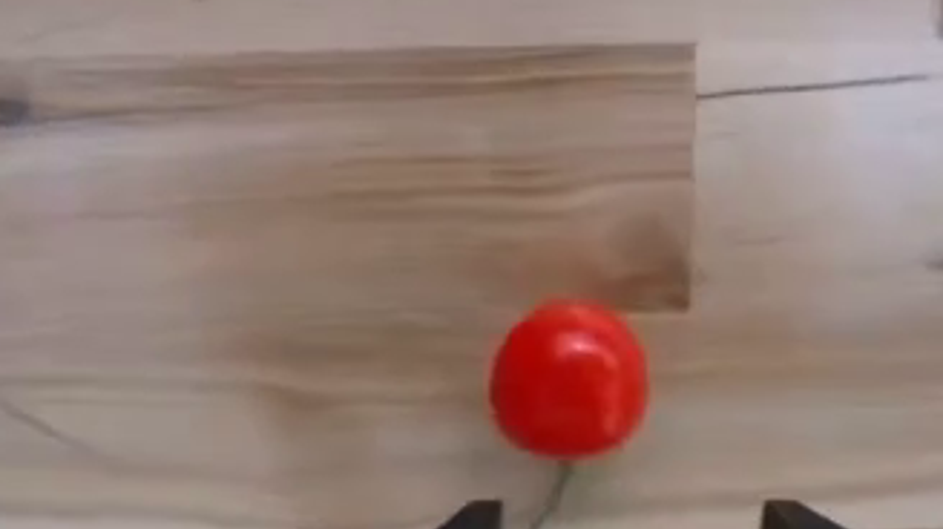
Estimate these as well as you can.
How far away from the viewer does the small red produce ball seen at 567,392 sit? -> The small red produce ball seen at 567,392 sits about 0.14 m away.
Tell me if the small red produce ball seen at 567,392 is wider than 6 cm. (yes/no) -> No
